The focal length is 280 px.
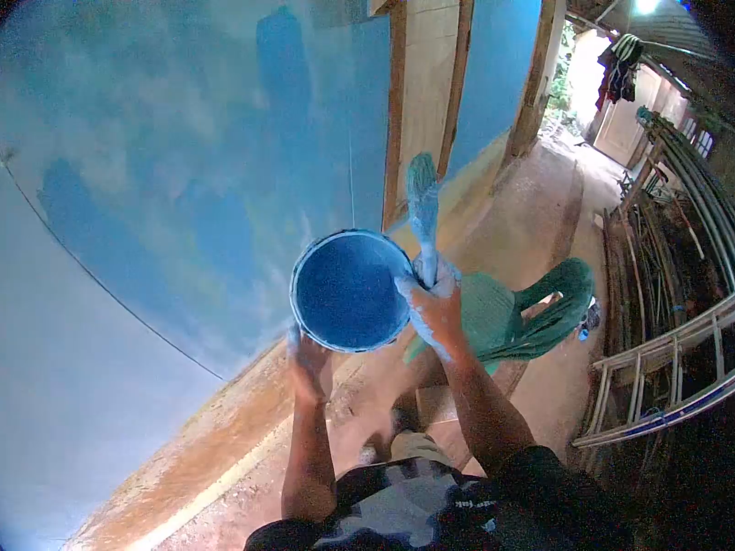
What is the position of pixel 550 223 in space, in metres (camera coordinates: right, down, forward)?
(1.677, -0.478, 2.149)

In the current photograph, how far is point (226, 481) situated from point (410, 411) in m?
1.072

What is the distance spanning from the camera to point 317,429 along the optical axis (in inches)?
15.80

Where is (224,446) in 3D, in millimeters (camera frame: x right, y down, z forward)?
(-569, 692, 879)

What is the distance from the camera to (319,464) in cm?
38.1

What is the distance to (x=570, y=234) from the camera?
210.4cm

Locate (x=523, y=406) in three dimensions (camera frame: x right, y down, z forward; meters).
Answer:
(1.014, 0.820, 1.462)

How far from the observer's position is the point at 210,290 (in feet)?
1.548

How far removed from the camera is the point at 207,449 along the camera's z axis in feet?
2.527

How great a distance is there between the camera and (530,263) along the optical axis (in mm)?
1755

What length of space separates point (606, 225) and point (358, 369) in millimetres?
2836

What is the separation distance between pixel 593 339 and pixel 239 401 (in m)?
2.101

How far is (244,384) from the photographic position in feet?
2.499

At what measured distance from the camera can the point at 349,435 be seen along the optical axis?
128.8cm

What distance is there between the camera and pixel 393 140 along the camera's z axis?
2.225 ft
